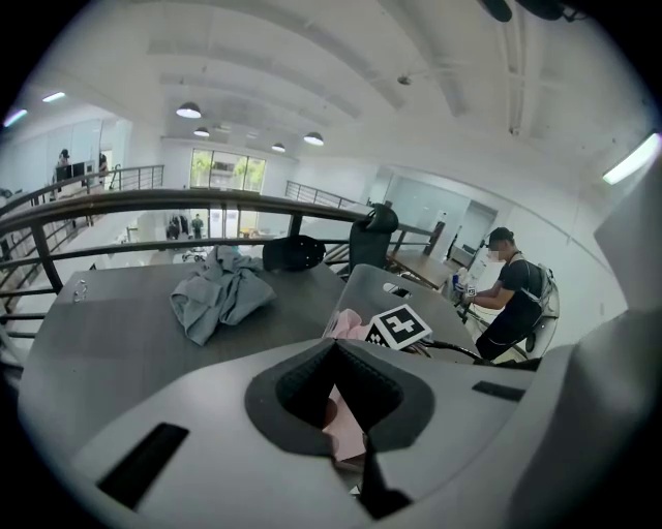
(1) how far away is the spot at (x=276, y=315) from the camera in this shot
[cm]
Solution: roughly 42.9 centimeters
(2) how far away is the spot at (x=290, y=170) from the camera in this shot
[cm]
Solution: roughly 597.1 centimeters
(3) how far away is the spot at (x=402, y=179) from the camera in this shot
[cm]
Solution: roughly 461.6 centimeters
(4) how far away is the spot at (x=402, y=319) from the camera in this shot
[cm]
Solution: roughly 21.7 centimeters
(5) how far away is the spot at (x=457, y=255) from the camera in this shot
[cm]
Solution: roughly 467.7 centimeters
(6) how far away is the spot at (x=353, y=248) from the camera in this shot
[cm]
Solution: roughly 83.3 centimeters
